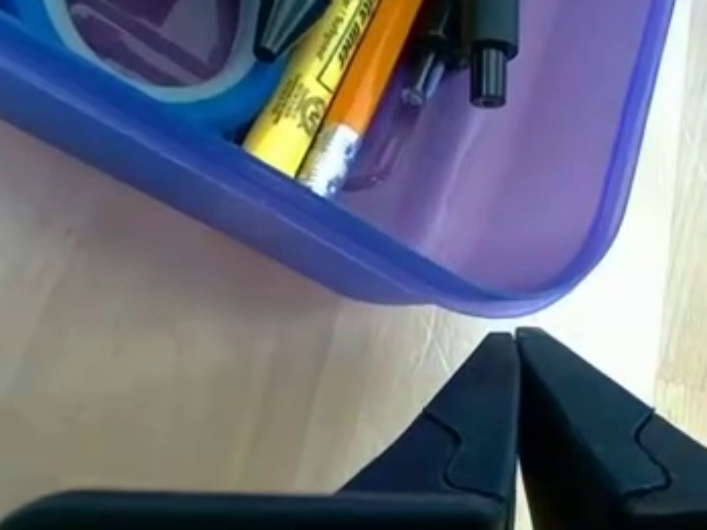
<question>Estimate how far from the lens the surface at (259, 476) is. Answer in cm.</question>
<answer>11.3 centimetres</answer>
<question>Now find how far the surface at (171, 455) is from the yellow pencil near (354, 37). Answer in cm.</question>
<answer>7.5 centimetres</answer>
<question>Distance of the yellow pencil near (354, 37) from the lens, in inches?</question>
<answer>4.5 inches</answer>
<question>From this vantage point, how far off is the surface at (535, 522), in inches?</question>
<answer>3.4 inches</answer>
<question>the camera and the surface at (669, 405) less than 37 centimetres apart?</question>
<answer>Yep</answer>
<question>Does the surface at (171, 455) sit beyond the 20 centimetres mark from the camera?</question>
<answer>Nope</answer>
